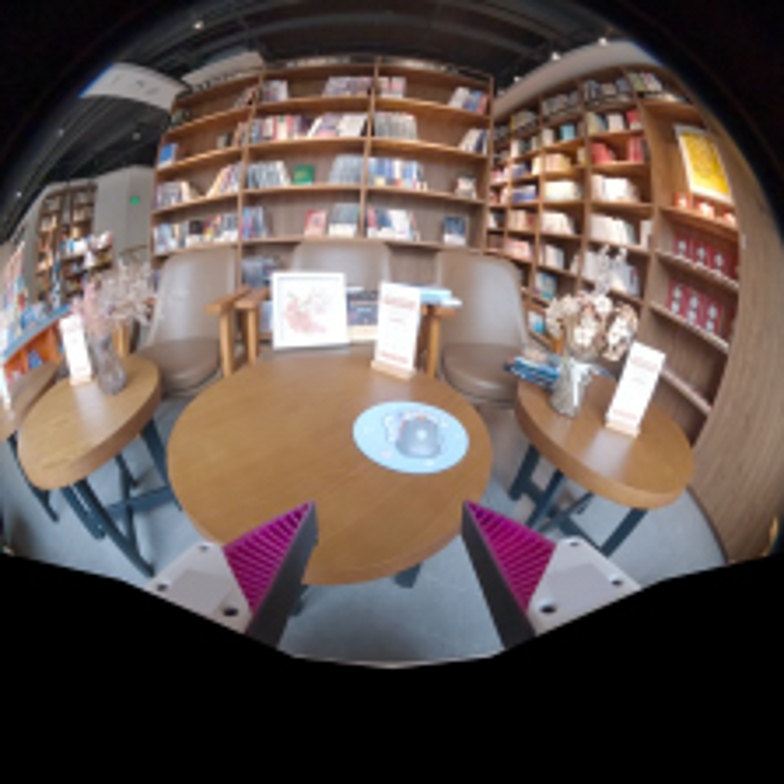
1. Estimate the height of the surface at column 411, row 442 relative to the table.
0.9 inches
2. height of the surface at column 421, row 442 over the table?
0.9 inches
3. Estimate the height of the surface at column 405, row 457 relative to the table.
0.0 inches
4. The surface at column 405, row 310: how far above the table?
6.2 inches
